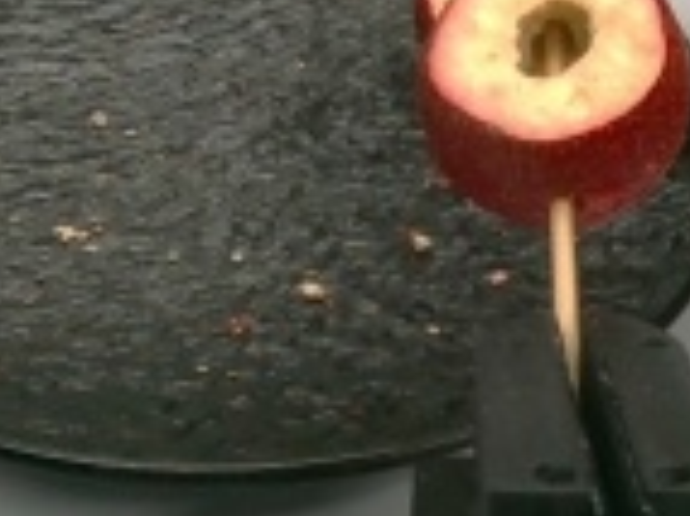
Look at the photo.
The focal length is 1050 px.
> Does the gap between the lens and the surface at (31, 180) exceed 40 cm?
nope
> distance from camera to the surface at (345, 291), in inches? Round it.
8 in
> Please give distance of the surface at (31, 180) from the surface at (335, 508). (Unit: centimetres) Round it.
10 cm
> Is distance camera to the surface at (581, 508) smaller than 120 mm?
yep
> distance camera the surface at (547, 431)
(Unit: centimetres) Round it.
8 cm
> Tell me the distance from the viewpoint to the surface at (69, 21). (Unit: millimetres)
266 mm
